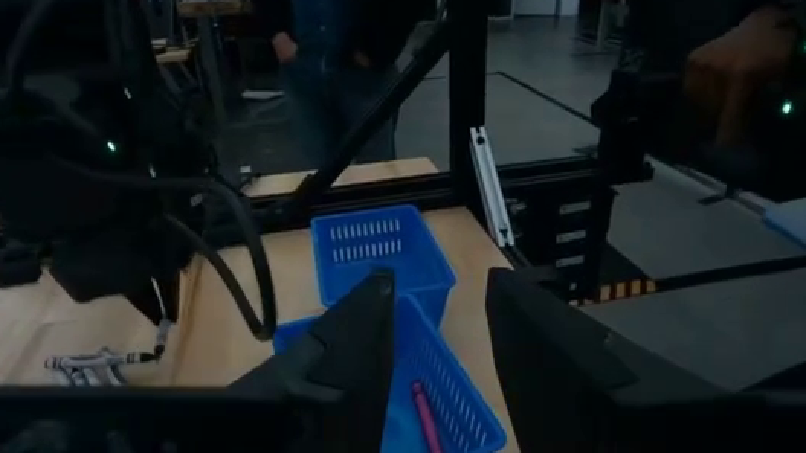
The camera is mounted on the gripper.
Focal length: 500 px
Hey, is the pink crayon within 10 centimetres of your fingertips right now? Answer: no
